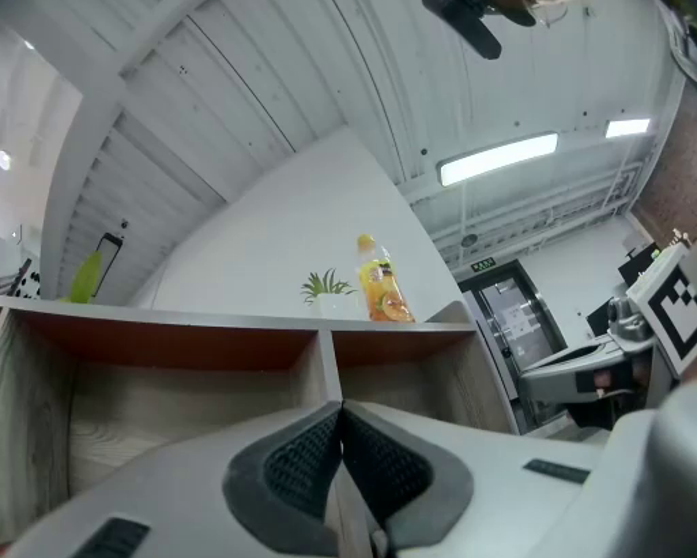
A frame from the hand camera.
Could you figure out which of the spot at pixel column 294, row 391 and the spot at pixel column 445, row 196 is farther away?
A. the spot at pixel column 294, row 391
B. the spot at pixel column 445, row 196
B. the spot at pixel column 445, row 196
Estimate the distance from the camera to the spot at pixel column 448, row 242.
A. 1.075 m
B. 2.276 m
B. 2.276 m
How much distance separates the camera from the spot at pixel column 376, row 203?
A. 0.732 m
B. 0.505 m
A. 0.732 m
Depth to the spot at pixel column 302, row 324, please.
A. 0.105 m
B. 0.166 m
B. 0.166 m
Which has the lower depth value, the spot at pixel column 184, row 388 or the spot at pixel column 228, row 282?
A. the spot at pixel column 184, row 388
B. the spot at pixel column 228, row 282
A. the spot at pixel column 184, row 388
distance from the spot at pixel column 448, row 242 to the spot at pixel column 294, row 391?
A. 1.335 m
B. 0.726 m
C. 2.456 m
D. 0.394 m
C. 2.456 m
